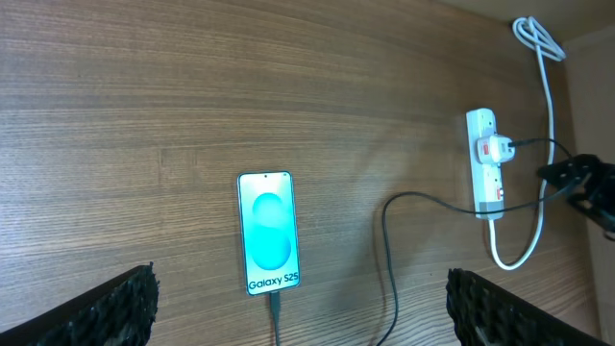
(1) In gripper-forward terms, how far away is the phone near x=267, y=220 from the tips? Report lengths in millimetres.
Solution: 248
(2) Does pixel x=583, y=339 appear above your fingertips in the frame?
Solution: no
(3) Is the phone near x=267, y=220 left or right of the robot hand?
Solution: left
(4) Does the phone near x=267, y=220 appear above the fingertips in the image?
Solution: yes
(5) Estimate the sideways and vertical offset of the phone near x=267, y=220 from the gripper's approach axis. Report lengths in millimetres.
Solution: left by 50 / down by 148
